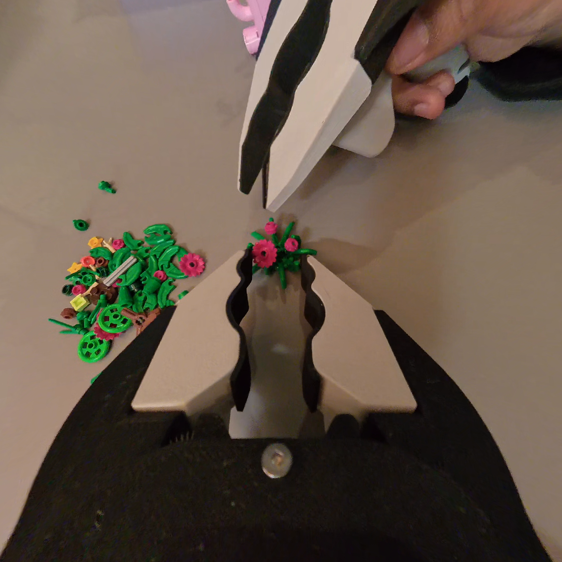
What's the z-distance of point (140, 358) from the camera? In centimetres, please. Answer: 7.5 centimetres.
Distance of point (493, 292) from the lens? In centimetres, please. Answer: 14.8 centimetres.
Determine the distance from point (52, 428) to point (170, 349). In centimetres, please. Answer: 13.5 centimetres.
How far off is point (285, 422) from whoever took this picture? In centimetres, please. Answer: 13.9 centimetres.
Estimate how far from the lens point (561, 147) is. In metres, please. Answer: 0.168 metres.
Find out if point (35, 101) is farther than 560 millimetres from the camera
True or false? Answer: False.
